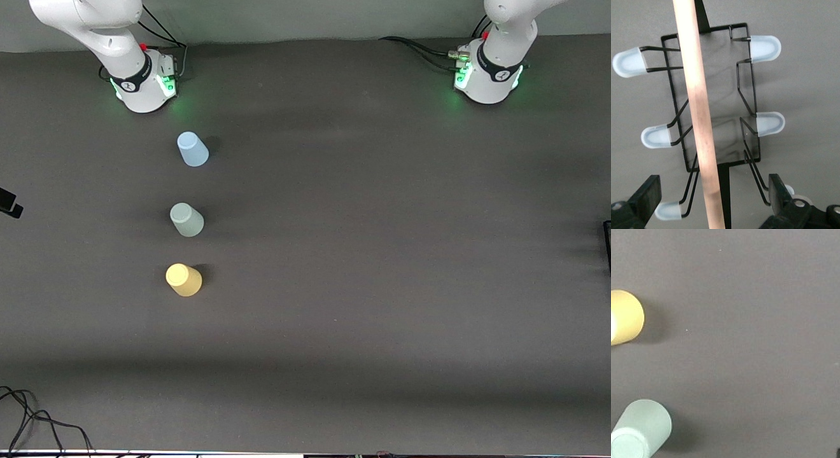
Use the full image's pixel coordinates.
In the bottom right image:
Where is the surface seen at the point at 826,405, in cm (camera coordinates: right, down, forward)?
(14.5, 8.9, 58.1)

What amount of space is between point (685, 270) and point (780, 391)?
21.8 centimetres

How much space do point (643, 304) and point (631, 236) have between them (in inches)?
3.76

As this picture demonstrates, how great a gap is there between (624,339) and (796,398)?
0.255m

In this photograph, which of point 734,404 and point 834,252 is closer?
point 834,252

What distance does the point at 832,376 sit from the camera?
22.48 inches

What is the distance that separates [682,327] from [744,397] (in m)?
0.135

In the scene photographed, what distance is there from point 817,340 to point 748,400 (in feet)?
0.429

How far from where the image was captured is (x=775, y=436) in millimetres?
597

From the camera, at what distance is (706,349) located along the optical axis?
0.579 metres

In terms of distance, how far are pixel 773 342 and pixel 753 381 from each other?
2.48 inches

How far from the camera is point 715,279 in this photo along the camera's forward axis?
0.557 meters

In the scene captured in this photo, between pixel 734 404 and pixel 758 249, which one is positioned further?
pixel 734 404

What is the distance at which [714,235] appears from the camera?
544 millimetres

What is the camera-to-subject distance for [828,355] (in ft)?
1.855

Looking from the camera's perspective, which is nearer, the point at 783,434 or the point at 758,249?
the point at 758,249

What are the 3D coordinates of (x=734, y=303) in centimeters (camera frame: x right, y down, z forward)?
(1.3, -5.6, 56.1)

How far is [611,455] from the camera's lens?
529 mm

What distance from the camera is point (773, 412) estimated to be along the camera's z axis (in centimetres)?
59.0

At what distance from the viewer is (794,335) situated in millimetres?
564

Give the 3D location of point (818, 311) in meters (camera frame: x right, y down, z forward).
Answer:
(0.129, -0.044, 0.554)
